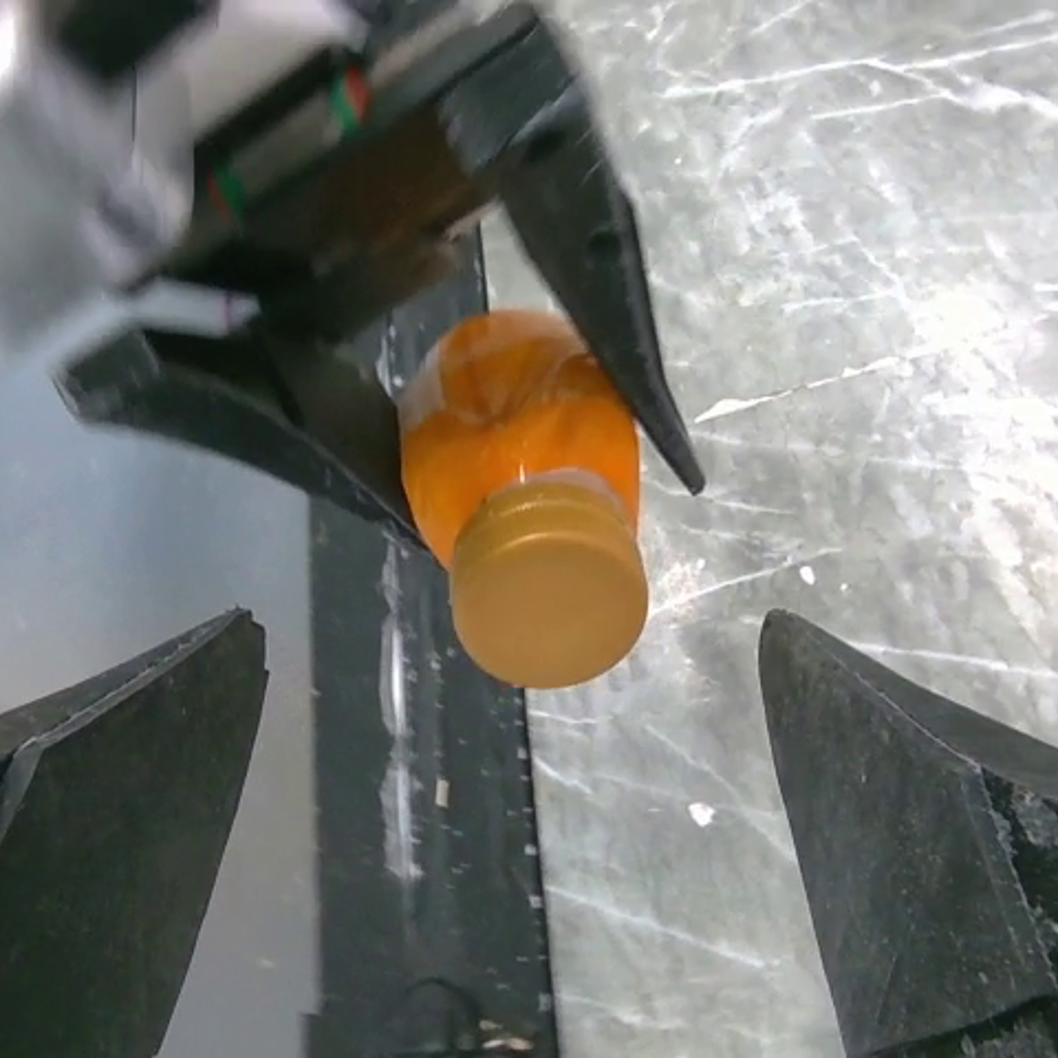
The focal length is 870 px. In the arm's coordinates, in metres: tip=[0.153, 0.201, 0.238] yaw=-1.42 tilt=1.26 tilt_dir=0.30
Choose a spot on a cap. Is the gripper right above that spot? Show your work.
Cap: at (547, 563)
Spot straight below the gripper: (582, 664)
Error right in the image: about 0.000 m
Error up in the image: about 0.016 m
Image right, in the arm's axes = (cos(yaw), sin(yaw)) = (cos(-1.42), sin(-1.42)) = (0.150, -0.989)
Image up, in the arm's axes = (-sin(yaw), cos(yaw)) = (0.989, 0.150)
Move = error right * image right + error up * image up = 0.000 * (0.150, -0.989) + 0.016 * (0.989, 0.150) = (0.016, 0.002) m
New position = tip + move = (0.153, 0.201) + (0.016, 0.002) = (0.169, 0.203) m
Distance to move = sqrt(0.016^2 + 0.002^2) = 0.016 m
Lined up (within 0.02 m)? 0.016 < 0.02, so yes
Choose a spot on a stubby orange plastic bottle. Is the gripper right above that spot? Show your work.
Stubby orange plastic bottle: at (521, 474)
Spot straight below the gripper: (582, 664)
Error right in the image: about -0.010 m
Error up in the image: about 0.040 m
Image right, in the arm's axes = (cos(yaw), sin(yaw)) = (cos(-1.42), sin(-1.42)) = (0.150, -0.989)
Image up, in the arm's axes = (-sin(yaw), cos(yaw)) = (0.989, 0.150)
Move = error right * image right + error up * image up = -0.010 * (0.150, -0.989) + 0.040 * (0.989, 0.150) = (0.038, 0.016) m
New position = tip + move = (0.153, 0.201) + (0.038, 0.016) = (0.191, 0.217) m
Distance to move = sqrt(0.038^2 + 0.016^2) = 0.041 m
Lined up (within 0.02 m)? 0.041 >= 0.02, so no
